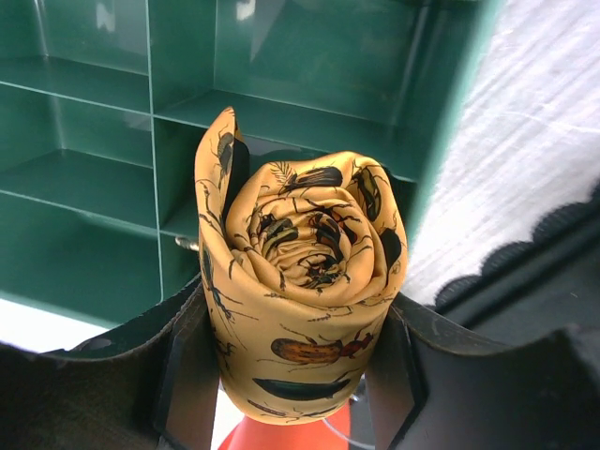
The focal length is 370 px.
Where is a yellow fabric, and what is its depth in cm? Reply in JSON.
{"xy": [303, 266], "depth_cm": 10.9}
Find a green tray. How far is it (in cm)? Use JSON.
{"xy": [115, 86], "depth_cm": 18.7}
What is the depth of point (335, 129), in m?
0.182
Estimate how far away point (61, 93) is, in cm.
16.5
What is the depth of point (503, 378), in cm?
4.7
